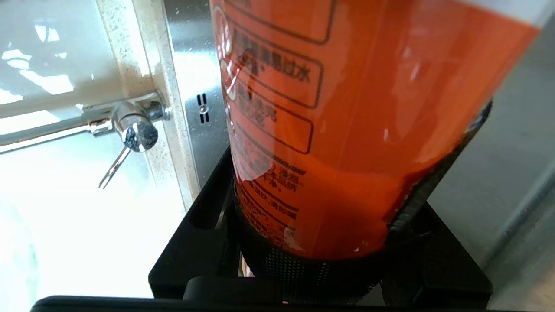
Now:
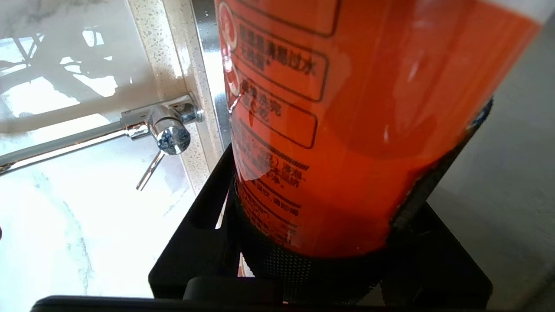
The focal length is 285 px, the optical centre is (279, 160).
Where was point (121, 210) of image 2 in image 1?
[78, 213]
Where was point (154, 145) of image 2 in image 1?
[118, 142]
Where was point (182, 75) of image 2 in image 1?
[149, 73]
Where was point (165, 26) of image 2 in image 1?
[133, 21]
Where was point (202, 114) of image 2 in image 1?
[170, 112]
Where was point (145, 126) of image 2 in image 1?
[109, 123]
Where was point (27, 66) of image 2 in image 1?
out of view
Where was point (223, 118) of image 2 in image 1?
[192, 117]
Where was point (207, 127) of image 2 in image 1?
[175, 126]
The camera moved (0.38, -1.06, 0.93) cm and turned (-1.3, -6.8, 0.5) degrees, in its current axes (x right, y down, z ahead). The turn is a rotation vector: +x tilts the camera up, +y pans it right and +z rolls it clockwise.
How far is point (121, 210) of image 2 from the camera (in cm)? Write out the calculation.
In image 1: (78, 213)
Lens distortion: small
Corrected for the turn = (78, 213) rotated by (1.3, 6.8, -0.5) degrees = (126, 204)
Disparity in y = 204 - 210 = -6 px, too small to triangulate
Estimated depth ~ 55.4 cm
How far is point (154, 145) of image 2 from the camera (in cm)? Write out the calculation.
In image 1: (118, 142)
Lens distortion: small
Corrected for the turn = (118, 142) rotated by (1.3, 6.8, -0.5) degrees = (160, 138)
Disparity in y = 138 - 145 = -7 px, too small to triangulate
Estimated depth ~ 51.8 cm
